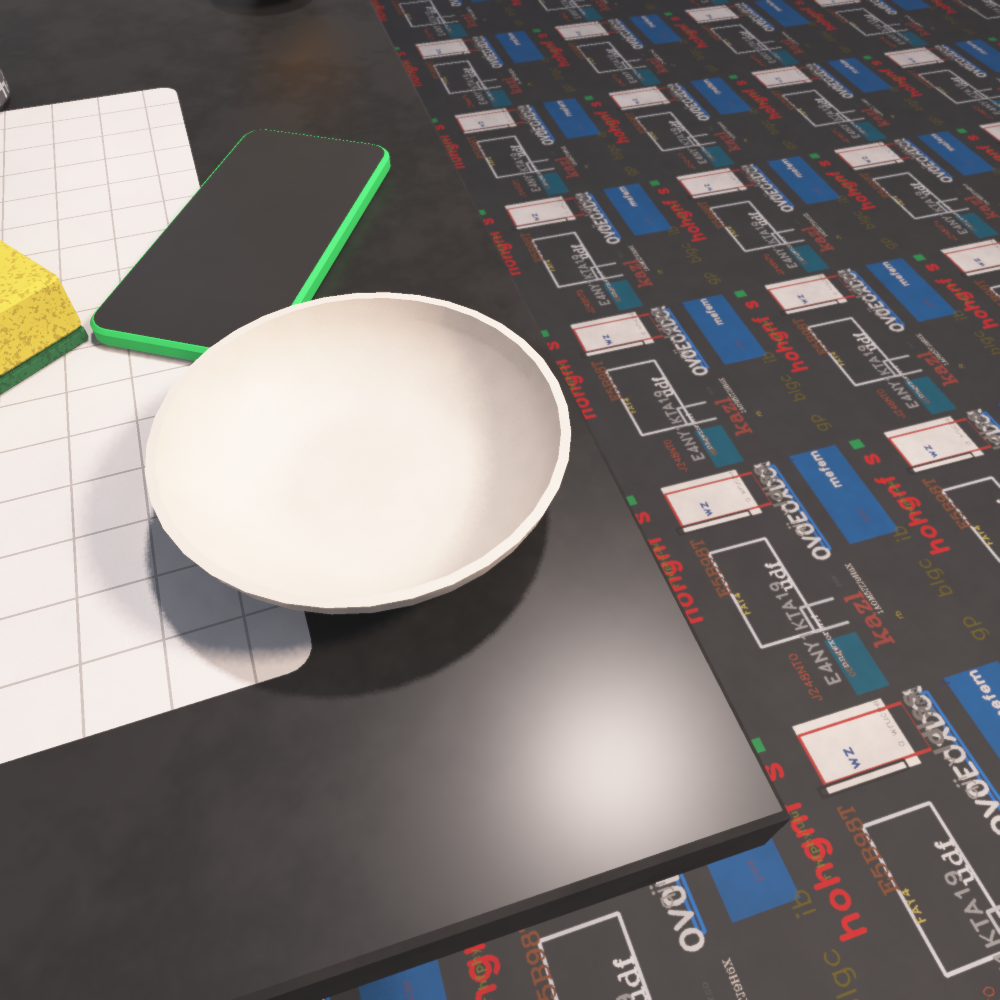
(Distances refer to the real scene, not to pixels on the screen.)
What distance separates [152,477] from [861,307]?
1.512 m

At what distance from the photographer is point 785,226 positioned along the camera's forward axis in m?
1.638

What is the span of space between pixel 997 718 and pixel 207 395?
1.074m

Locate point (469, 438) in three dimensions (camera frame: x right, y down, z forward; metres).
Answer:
(-0.010, -0.021, 0.276)

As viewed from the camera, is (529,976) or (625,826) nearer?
(625,826)

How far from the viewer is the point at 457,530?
253 millimetres

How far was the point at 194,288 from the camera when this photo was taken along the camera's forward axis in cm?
31.9

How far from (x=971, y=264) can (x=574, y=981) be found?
1477 mm

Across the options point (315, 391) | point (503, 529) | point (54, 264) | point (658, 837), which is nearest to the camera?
point (658, 837)

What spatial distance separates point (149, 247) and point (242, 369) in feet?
0.352

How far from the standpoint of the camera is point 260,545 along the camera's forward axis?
0.245m

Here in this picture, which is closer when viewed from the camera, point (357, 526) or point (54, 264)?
point (357, 526)

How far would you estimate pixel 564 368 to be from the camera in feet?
4.516

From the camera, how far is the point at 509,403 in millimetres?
271

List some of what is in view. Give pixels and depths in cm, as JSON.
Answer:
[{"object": "phone", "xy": [244, 243], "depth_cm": 33.7}]

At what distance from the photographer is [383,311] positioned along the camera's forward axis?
28.3 centimetres

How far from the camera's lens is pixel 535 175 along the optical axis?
68.72 inches

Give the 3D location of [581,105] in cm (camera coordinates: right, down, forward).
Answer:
(19.7, -95.4, 193.6)
